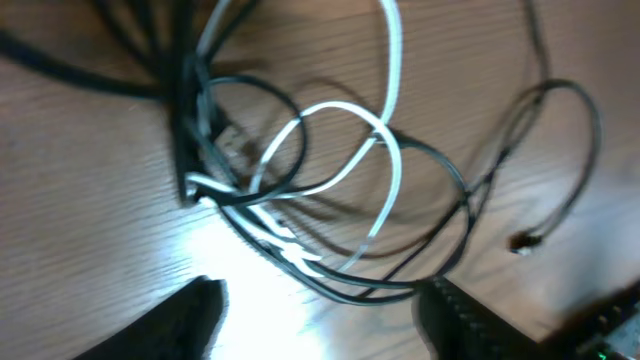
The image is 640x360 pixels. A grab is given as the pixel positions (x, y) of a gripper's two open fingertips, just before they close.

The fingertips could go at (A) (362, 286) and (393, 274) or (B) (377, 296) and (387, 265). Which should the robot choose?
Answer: B

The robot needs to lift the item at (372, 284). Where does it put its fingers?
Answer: [[372, 296], [384, 263]]

